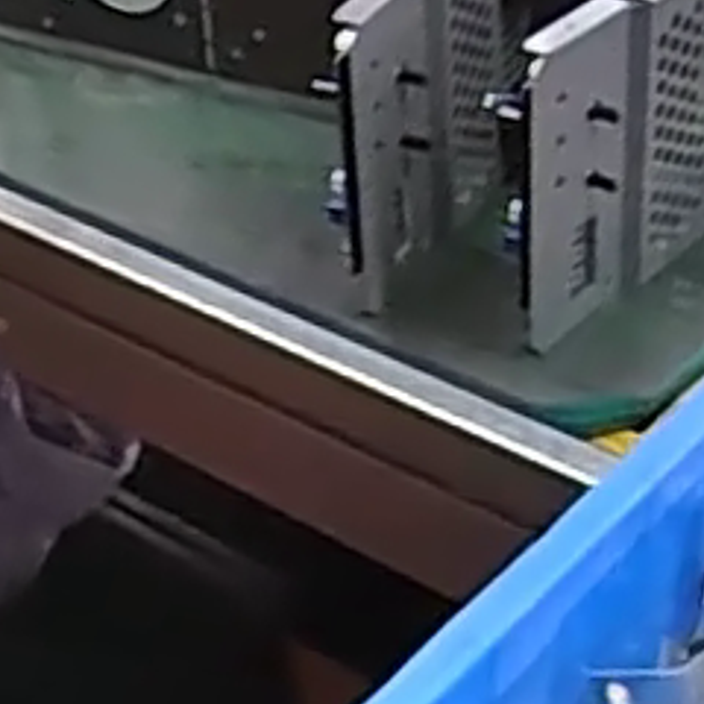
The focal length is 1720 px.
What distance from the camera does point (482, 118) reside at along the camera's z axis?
0.858 meters

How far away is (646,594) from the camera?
0.530 metres

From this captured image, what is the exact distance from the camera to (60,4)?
1.046 metres

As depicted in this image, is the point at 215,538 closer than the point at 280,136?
No

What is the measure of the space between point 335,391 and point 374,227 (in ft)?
0.255

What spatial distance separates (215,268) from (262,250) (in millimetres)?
25

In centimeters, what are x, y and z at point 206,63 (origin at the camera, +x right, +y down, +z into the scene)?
(-8.5, -16.9, 100.6)

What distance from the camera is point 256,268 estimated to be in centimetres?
84.6

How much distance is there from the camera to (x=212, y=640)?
1.617 metres

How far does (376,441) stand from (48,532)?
836 mm

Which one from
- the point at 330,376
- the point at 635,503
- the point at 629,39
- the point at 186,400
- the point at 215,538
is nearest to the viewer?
the point at 635,503

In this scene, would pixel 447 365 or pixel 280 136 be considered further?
pixel 280 136

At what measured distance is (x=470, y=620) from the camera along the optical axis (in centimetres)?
44.3

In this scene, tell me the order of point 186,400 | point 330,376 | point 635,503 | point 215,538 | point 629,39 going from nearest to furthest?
point 635,503 < point 629,39 < point 330,376 < point 186,400 < point 215,538

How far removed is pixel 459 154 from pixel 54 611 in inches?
36.92

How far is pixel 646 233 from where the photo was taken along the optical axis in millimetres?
798

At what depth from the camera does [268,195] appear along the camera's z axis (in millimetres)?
905

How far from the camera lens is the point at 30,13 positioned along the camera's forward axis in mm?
1063

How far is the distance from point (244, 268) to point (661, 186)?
0.680 feet

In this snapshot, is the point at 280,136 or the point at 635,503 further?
the point at 280,136

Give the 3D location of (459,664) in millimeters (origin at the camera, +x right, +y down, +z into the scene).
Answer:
(27, 78, 431)

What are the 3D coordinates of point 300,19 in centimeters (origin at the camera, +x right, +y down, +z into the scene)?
(-2.9, -18.6, 95.7)

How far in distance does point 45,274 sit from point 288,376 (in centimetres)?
16.5
